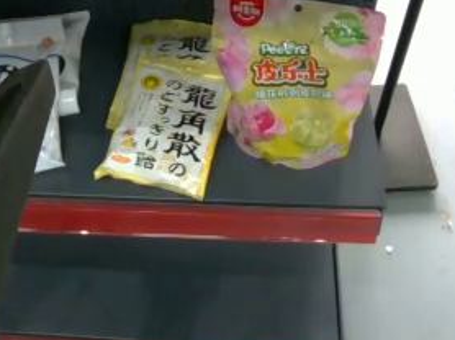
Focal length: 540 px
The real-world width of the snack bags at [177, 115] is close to 12.0 centimeters.
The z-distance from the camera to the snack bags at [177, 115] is 66.6 centimeters.
